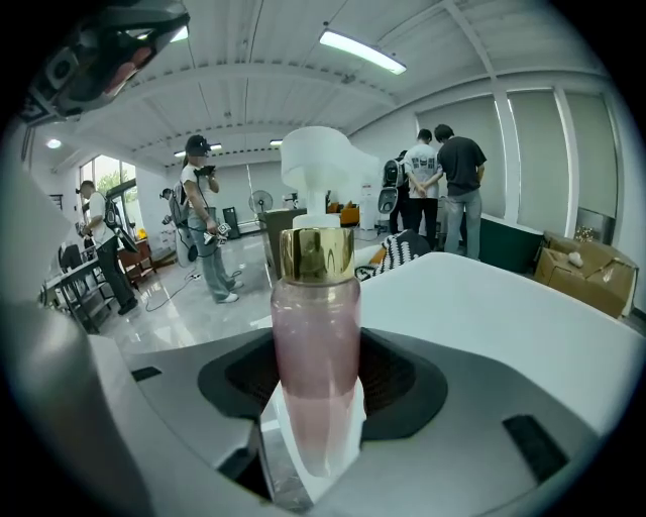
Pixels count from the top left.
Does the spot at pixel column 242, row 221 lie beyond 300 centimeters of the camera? Yes
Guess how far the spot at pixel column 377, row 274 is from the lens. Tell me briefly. About 93.5 centimeters from the camera.
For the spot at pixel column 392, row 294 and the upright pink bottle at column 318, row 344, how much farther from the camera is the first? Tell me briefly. 31.6 centimeters more distance.
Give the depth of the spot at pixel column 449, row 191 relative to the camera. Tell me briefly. Roughly 130.1 centimeters from the viewpoint.
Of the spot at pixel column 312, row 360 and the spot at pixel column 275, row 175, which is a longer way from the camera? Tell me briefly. The spot at pixel column 275, row 175 is the more distant one.
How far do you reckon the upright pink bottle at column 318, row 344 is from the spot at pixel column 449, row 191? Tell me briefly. It comes to 198.9 centimeters.
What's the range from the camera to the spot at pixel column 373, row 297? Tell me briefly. Depth: 37.4 centimeters.
